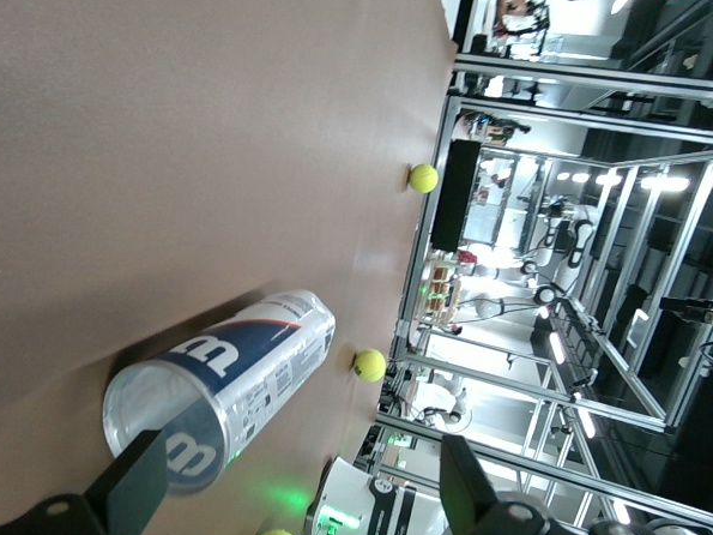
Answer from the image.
Operator question: how far should I jog the arm left/right and up/down to center on the can at pixel (213, 388)?
Answer: left 2.1 inches / up 0.0 inches
would 2 inches of forward travel leave the gripper short of the can at pixel (213, 388)
Reply YES or NO.
Answer: YES
